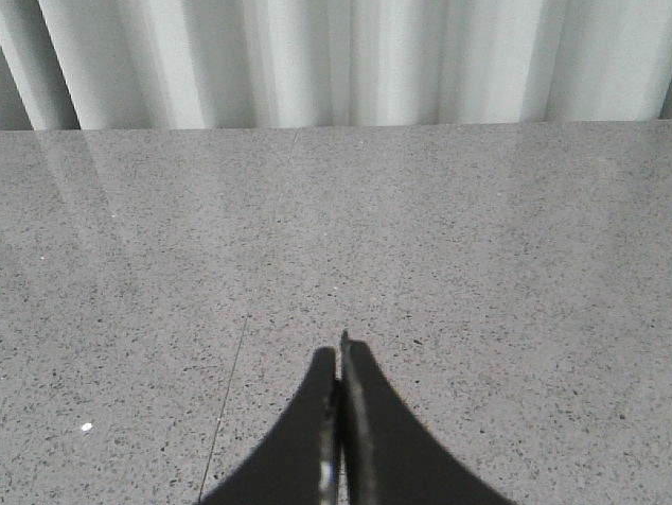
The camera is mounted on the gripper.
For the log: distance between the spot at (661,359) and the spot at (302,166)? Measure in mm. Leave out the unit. 374
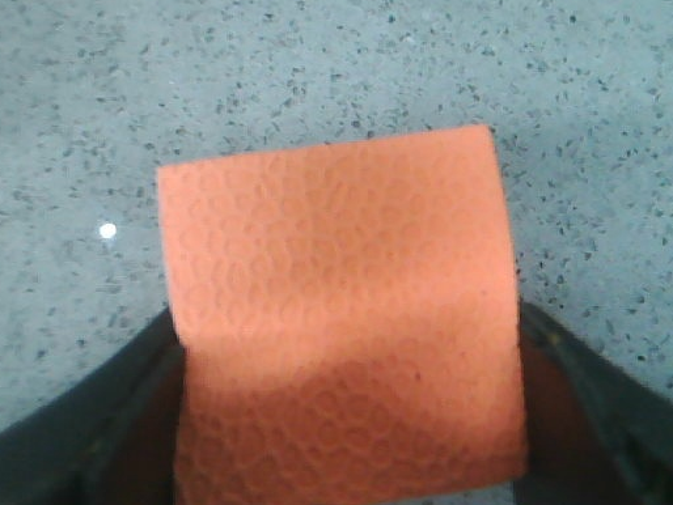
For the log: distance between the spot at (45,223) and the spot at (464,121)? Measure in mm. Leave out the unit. 120
